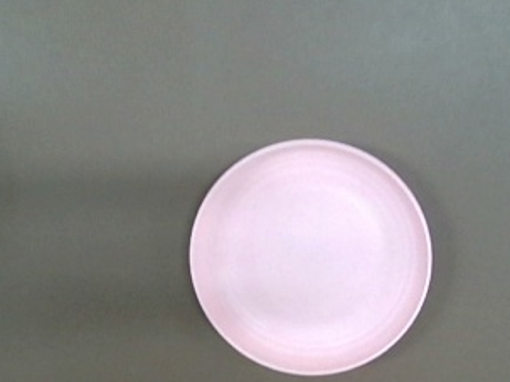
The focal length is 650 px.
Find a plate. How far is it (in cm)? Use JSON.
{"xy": [310, 251], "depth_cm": 54.7}
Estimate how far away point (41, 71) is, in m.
0.53
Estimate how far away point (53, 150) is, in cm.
54.8
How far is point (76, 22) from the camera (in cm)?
51.9
